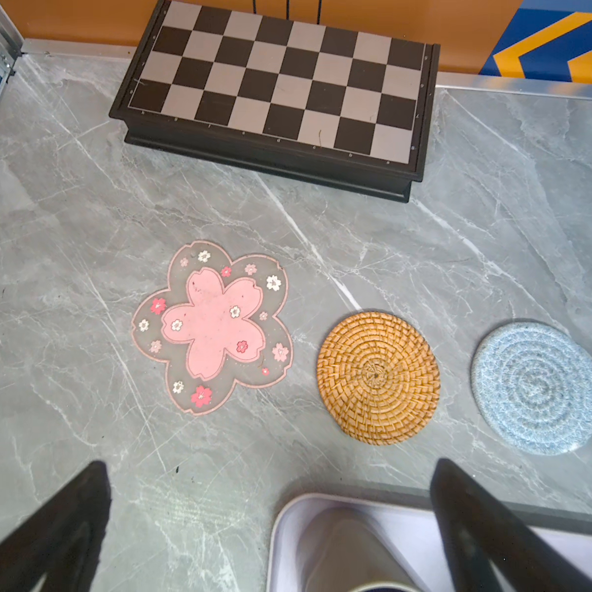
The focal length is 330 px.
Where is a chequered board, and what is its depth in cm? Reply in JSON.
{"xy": [317, 85], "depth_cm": 34.0}
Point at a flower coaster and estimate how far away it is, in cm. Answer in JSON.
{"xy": [205, 325], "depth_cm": 31.5}
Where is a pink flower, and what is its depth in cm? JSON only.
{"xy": [202, 395], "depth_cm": 29.7}
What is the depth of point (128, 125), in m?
0.35
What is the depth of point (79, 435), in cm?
29.5
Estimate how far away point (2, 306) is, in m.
0.33
